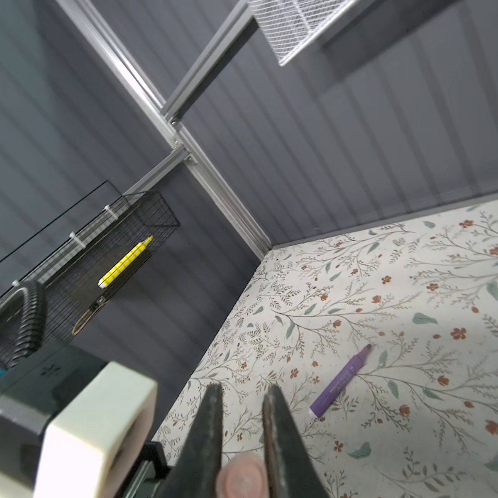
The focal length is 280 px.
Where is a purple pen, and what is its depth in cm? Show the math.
Location: (341, 379)
Opposite edges: (313, 413), (371, 345)
Span in the image = √((371 - 313)² + (413 - 345)²) = 89 px
Physical span ≈ 11.9 cm
Distance = focal length · physical span / span in the image = 280 · 11.9 / 89 = 37.4 cm
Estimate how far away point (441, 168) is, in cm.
49.6
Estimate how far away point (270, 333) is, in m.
0.567
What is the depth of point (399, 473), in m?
0.280
